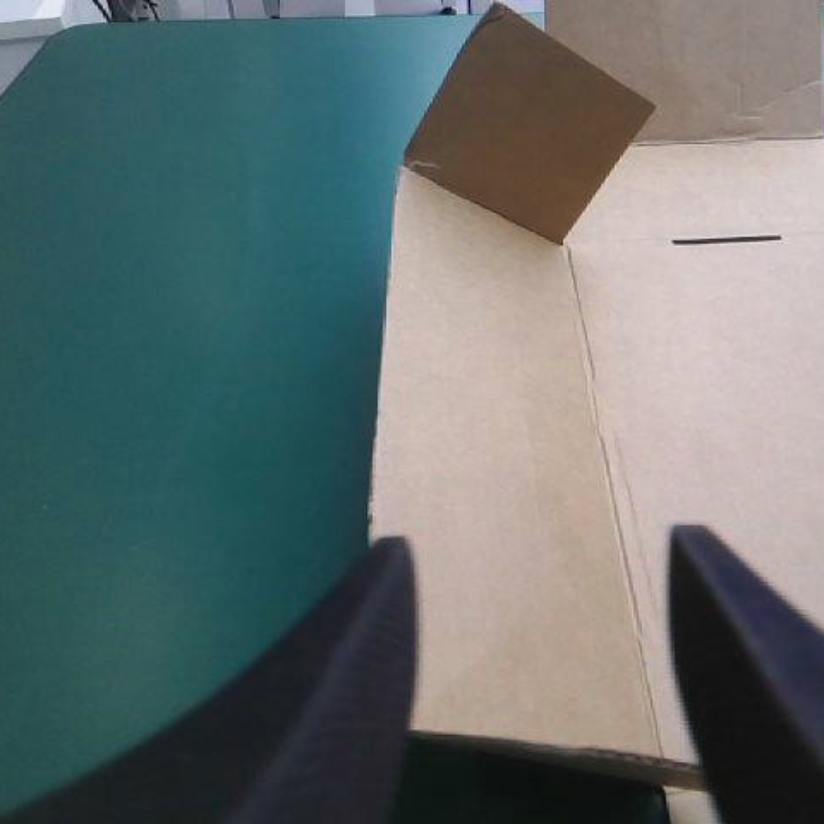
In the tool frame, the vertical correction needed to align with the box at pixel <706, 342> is 6 centimeters down.
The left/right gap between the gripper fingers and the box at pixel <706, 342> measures 8 centimeters to the right.
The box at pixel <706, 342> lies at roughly 41 centimeters from the camera.
